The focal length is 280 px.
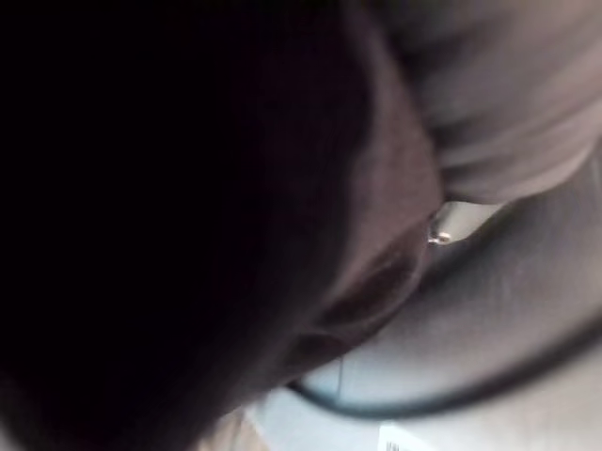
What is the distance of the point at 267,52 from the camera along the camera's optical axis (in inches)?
1.91

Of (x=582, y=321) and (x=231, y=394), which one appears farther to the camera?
(x=582, y=321)

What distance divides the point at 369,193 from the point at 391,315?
47 millimetres

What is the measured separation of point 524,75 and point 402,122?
0.091 feet

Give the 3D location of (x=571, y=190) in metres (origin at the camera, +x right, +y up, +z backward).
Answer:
(0.098, 0.017, -0.105)

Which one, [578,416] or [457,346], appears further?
[457,346]

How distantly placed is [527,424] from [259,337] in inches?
4.28

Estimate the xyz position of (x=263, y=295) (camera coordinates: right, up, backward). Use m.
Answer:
(-0.009, -0.013, -0.058)

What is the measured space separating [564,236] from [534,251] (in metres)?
0.017

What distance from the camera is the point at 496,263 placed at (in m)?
0.141

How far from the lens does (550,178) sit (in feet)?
0.230

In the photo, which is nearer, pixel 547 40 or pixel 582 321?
pixel 547 40

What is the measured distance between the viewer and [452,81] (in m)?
0.063

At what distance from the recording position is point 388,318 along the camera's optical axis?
0.090m

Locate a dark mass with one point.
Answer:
(169, 207)

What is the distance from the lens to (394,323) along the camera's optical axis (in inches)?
5.24

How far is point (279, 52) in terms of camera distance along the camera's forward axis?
0.159 ft

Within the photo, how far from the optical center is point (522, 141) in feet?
0.229
